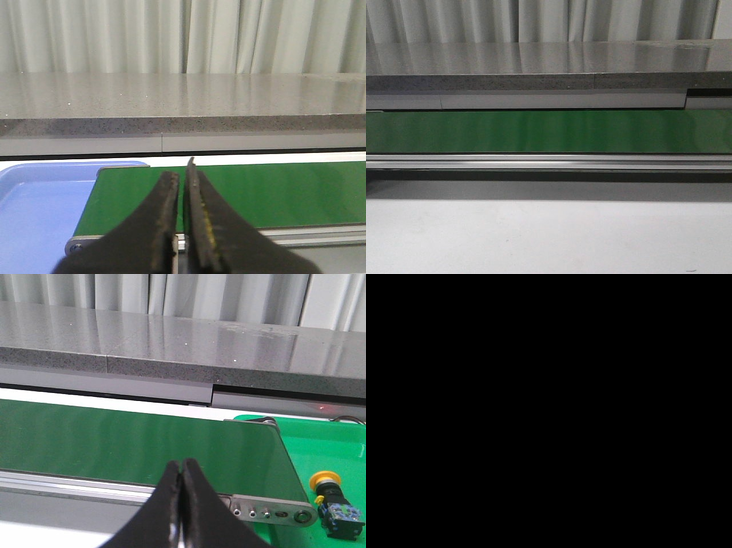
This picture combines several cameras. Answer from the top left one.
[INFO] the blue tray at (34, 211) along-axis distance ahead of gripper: 26.7 cm
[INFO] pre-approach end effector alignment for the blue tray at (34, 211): left 22.4 cm, down 20.5 cm
